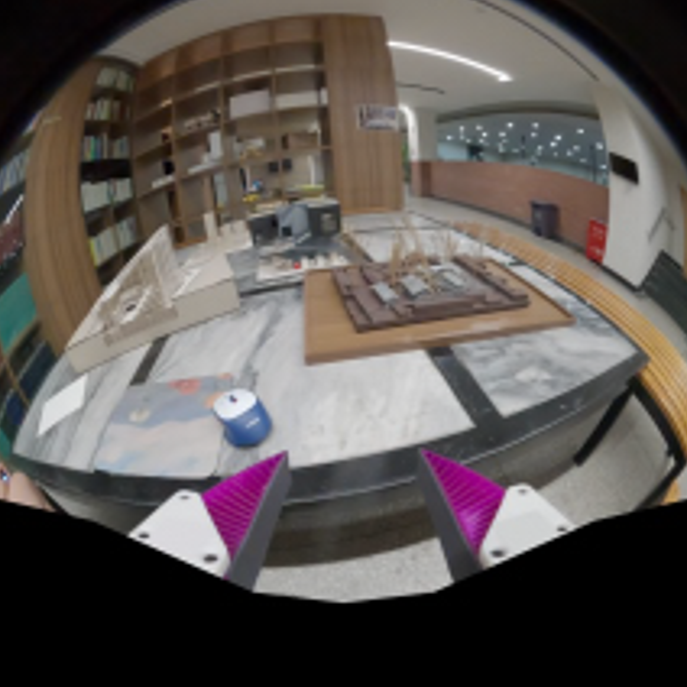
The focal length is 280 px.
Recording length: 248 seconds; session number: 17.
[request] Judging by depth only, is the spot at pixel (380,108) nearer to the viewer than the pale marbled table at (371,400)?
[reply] No.
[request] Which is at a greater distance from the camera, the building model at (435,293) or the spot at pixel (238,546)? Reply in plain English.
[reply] The building model at (435,293), by depth.
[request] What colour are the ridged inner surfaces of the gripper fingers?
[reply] The ridged inner surfaces are magenta.
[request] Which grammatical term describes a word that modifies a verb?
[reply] An adverb
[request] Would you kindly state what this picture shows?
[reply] The picture shows two gripper fingers in front of a marbled table holding architectural models, with shelving and a bench in the surrounding room.
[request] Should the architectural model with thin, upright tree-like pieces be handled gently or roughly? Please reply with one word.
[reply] Gently
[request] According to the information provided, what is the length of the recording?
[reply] 248 seconds
